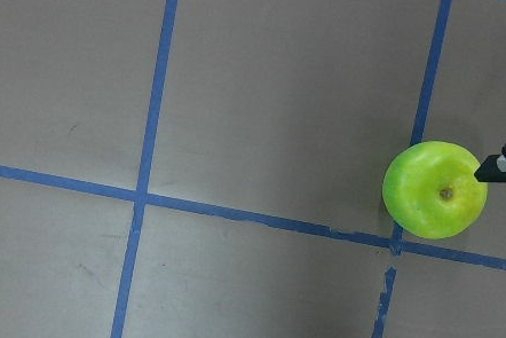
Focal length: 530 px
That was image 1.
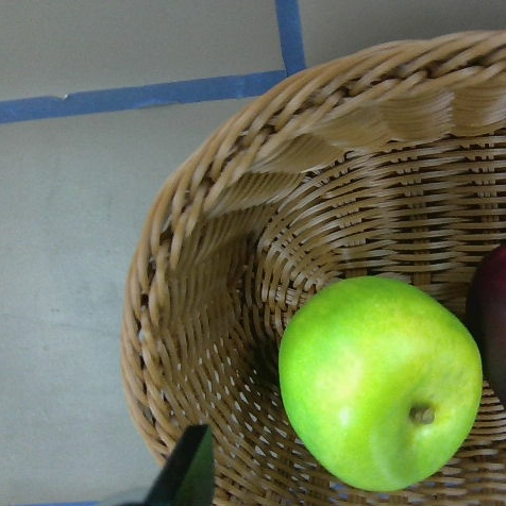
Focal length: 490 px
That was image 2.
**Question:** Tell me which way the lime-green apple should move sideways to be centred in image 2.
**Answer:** Left

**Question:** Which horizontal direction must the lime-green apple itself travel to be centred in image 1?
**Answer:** Left

